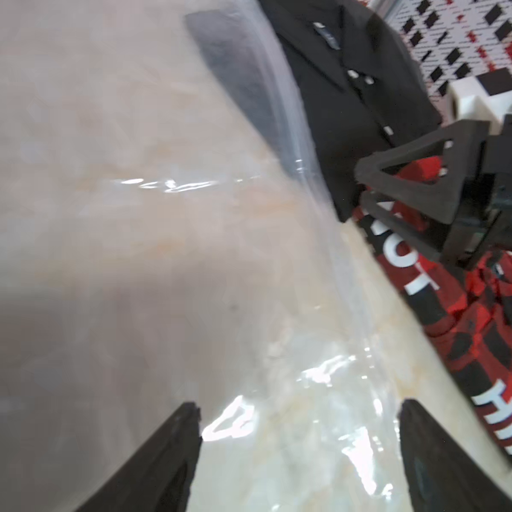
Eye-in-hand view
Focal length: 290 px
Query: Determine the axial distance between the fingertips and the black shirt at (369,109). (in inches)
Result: 12.0 in
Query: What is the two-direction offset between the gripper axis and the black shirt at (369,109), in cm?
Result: Right 8.4 cm; up 7.7 cm
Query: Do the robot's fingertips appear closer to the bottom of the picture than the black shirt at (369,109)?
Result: Yes
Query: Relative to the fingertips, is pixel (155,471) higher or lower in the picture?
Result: Lower
